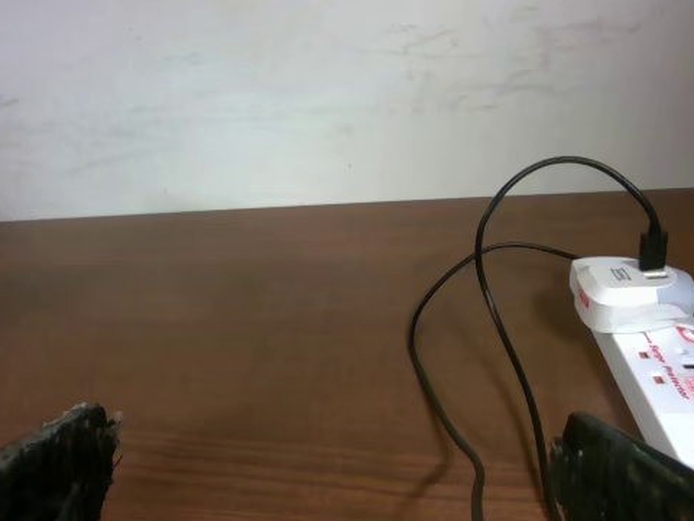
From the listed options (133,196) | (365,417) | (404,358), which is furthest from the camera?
(133,196)

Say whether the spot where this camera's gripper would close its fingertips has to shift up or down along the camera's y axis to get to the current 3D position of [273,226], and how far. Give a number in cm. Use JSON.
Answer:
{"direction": "up", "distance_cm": 7.8}

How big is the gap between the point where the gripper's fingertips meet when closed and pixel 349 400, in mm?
247

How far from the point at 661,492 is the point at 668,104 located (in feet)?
2.02

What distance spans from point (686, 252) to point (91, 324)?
1.904 feet

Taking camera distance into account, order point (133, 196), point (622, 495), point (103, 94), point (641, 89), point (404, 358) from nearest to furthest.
point (622, 495) < point (404, 358) < point (641, 89) < point (103, 94) < point (133, 196)

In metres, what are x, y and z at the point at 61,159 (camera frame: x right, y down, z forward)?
(-0.407, -0.143, 0.657)

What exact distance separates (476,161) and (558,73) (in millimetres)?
133

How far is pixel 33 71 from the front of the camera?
59.9 cm

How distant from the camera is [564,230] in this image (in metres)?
0.52

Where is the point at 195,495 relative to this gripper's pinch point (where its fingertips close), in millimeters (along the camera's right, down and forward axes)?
(-88, 106, 183)

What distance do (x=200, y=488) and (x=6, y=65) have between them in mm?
618

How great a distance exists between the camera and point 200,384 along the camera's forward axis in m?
0.36

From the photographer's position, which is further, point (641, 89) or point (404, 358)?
point (641, 89)

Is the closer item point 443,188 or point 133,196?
point 443,188

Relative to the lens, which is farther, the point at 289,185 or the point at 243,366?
the point at 289,185

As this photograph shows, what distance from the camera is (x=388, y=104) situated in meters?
0.58

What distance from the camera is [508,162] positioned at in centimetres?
59.6

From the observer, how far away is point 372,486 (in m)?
0.27

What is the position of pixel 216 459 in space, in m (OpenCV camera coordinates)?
(-0.084, 0.128, 0.299)

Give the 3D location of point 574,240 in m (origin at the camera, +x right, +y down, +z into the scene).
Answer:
(0.240, -0.021, 0.498)

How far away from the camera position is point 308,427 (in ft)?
1.03

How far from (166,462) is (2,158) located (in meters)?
0.60

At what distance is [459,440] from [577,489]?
0.22m

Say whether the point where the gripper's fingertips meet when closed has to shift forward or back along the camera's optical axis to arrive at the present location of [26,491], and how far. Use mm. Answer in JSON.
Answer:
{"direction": "back", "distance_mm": 26}

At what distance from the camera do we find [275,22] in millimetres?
543

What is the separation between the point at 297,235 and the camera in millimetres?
575
